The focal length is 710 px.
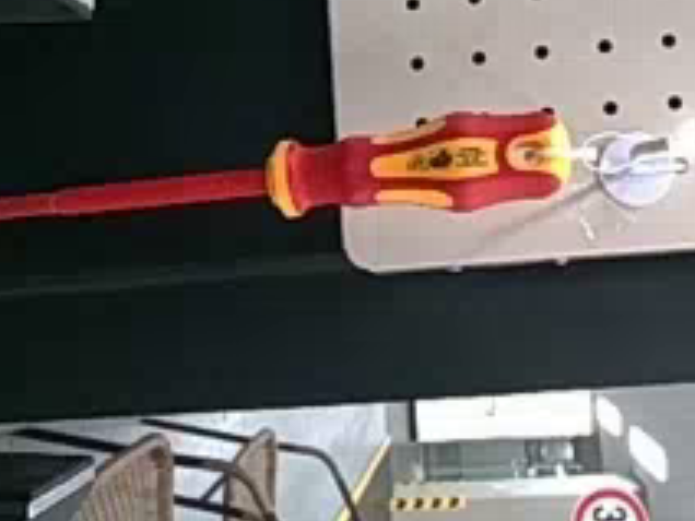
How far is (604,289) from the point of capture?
0.39 m

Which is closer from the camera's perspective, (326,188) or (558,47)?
(326,188)

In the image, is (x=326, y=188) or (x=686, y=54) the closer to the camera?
(x=326, y=188)

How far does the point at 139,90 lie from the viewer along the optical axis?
0.44 metres

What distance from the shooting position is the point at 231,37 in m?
0.44

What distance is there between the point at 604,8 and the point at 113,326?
335mm

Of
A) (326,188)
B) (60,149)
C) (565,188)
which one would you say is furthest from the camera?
(60,149)

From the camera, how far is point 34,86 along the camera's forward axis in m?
0.46

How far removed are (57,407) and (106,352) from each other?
0.142 ft

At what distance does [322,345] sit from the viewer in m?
0.42

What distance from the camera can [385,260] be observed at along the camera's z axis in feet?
1.22

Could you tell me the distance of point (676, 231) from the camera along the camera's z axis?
13.62 inches

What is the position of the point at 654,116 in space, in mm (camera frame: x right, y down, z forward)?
(161, -76, 358)

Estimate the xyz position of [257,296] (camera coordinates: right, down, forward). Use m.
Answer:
(-0.051, 0.021, 0.425)

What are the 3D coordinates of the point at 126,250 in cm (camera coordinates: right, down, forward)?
(-13.0, -0.6, 43.9)

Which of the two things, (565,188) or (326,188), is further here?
(565,188)

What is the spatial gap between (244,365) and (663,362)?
23.8 cm

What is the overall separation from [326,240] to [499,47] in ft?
0.48

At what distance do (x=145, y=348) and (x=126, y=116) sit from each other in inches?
5.56

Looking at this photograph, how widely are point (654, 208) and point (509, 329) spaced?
0.10m

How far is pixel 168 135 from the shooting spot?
438 millimetres

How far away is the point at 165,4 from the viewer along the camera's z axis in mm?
445

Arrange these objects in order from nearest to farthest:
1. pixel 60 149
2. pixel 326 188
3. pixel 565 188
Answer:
pixel 326 188
pixel 565 188
pixel 60 149
